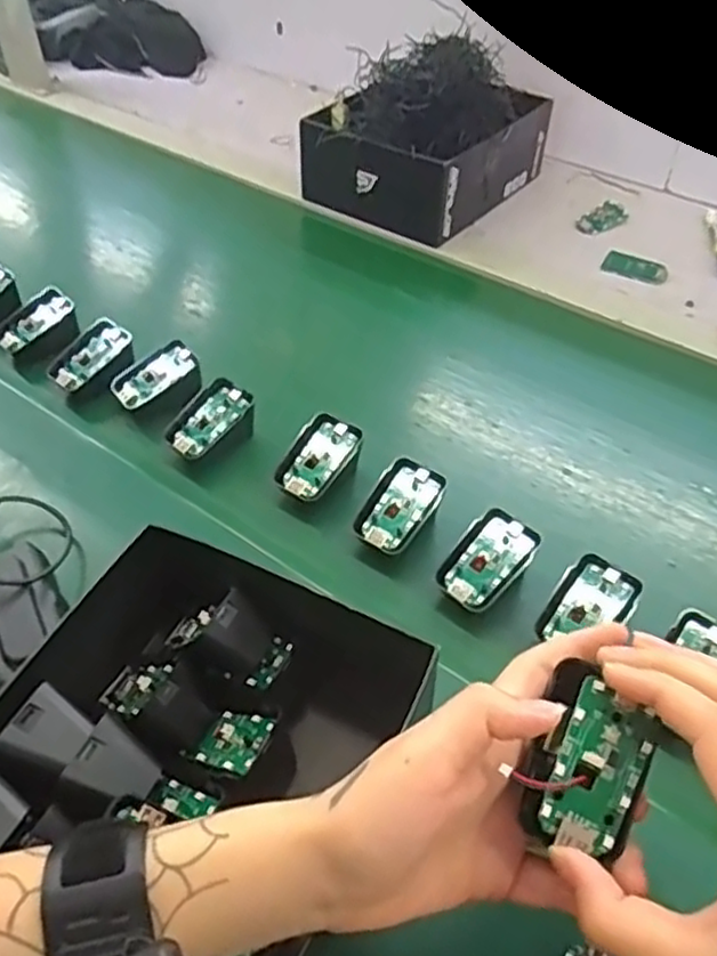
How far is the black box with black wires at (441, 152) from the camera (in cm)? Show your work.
Edge pixels: (300, 135), (547, 135)
Real span ≈ 27.6 cm
Span in the image = 547 - 300 = 247 px
Focal length ≈ 770 px
Distance = focal length × real span / span in the image = 770 × 27.6 / 247 = 86.0 cm
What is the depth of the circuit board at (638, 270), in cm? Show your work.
Edge pixels: (603, 260), (667, 277)
Real span ≈ 6.8 cm
Span in the image = √((667 - 603)² + (277 - 260)²) = 66 px
Distance = focal length × real span / span in the image = 770 × 6.8 / 66 = 79.3 cm
